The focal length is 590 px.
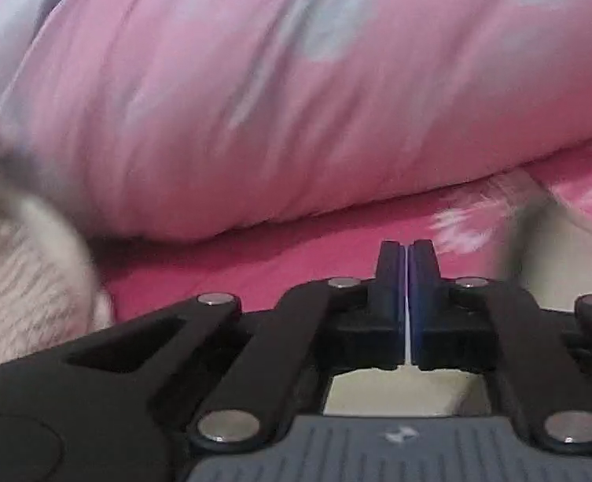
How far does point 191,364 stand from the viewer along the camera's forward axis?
0.08 metres

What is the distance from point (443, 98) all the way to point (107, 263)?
344 millimetres

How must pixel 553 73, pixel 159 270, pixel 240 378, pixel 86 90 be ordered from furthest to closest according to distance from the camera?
1. pixel 159 270
2. pixel 86 90
3. pixel 553 73
4. pixel 240 378

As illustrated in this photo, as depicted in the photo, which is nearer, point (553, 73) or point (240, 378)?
point (240, 378)

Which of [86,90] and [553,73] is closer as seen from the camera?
[553,73]

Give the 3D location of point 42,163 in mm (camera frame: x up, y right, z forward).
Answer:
(51, -198, 422)

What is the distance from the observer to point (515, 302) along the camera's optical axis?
9.1cm

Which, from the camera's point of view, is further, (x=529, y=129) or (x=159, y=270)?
(x=159, y=270)

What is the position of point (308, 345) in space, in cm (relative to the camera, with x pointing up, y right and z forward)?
(-1.5, 0.1, 8.3)

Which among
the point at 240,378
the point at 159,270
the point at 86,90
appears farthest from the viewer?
the point at 159,270

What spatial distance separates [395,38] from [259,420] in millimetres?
306

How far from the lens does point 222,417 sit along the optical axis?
0.223ft

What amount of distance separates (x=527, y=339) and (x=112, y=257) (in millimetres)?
498

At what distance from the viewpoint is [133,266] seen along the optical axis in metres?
0.51

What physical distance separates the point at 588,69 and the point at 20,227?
16.89 inches

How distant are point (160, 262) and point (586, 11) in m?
0.38

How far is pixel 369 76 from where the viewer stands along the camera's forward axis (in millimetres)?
343

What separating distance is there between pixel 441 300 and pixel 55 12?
1.406 feet

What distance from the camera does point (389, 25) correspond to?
33.0 centimetres

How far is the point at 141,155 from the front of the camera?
39.6 centimetres

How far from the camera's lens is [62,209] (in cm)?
44.8

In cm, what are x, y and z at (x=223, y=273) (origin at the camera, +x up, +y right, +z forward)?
(-2.6, -5.6, 45.2)

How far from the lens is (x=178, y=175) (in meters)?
0.40
